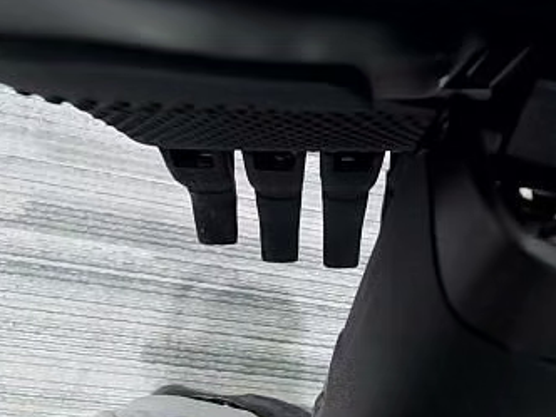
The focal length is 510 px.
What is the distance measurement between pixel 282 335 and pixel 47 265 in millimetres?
235

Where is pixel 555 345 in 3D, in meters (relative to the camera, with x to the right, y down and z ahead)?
(0.027, 0.014, 0.047)

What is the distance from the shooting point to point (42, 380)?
0.48 meters

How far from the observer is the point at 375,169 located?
14.1cm

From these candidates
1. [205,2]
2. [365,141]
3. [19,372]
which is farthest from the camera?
[19,372]

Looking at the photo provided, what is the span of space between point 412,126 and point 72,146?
514 millimetres

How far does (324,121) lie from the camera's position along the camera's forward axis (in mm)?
78

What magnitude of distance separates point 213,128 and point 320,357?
0.46 m

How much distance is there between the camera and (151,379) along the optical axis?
49.3 centimetres

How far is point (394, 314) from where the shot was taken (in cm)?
5.9

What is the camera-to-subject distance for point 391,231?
0.06 m

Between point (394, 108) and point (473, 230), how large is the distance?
0.064ft

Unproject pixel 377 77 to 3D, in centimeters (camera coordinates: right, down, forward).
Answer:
(1.1, -1.4, 5.5)

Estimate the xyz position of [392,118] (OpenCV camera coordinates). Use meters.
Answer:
(0.016, -0.012, 0.070)

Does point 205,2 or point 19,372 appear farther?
point 19,372

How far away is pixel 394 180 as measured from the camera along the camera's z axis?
70mm

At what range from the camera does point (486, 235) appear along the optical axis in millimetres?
48

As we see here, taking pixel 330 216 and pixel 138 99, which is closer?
pixel 138 99

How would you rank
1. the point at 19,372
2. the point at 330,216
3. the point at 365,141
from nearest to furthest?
the point at 365,141 → the point at 330,216 → the point at 19,372

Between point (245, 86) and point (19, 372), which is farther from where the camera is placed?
point (19, 372)

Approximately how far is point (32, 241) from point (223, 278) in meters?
0.18

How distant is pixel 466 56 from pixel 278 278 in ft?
1.58

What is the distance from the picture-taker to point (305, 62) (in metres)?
0.05
